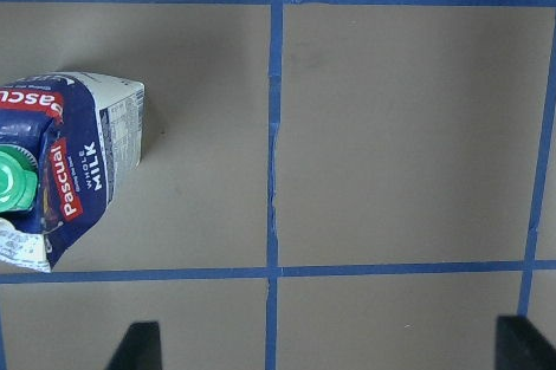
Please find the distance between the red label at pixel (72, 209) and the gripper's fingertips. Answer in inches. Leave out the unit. 7.8
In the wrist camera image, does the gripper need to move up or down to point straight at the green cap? up
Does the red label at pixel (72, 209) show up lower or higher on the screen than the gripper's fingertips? higher
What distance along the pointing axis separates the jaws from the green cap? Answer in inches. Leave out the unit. 4.1
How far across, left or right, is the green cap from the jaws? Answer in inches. left 5.8
